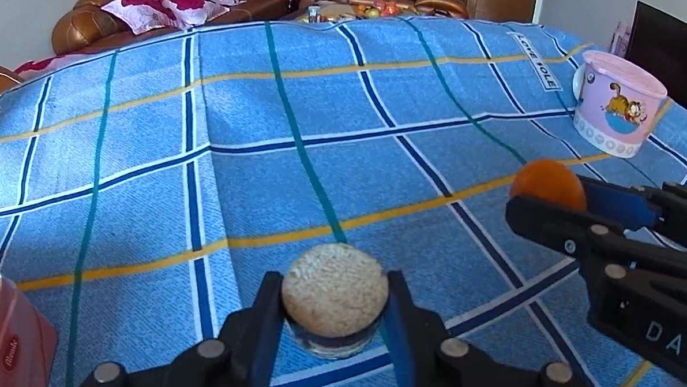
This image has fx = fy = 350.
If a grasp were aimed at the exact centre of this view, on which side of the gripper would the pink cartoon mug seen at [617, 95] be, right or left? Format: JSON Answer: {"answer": "right"}
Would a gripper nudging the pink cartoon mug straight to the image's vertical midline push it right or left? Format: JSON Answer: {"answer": "left"}
